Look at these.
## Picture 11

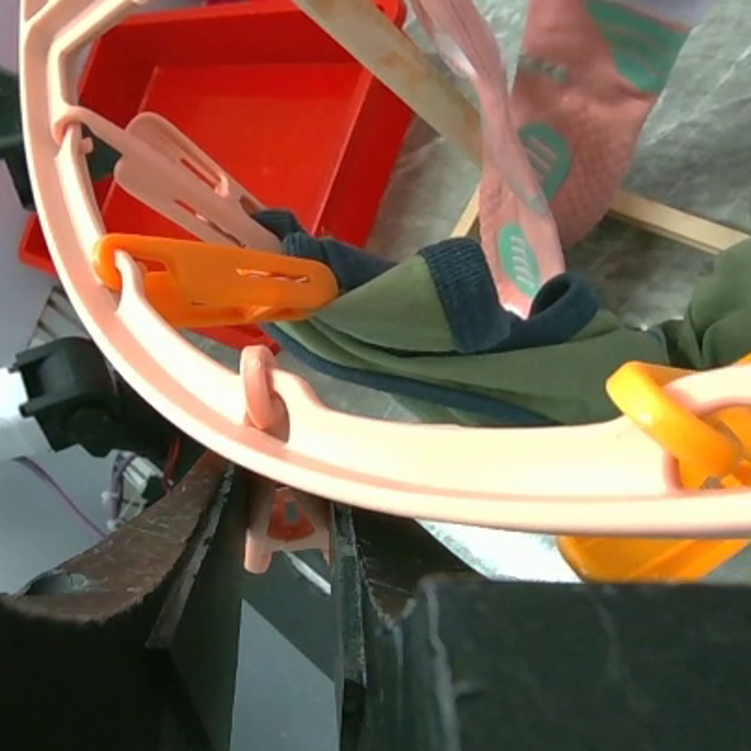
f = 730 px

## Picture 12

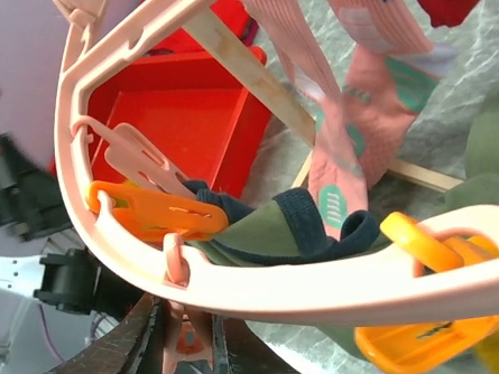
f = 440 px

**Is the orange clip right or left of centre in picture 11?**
Left

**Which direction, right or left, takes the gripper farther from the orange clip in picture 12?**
Right

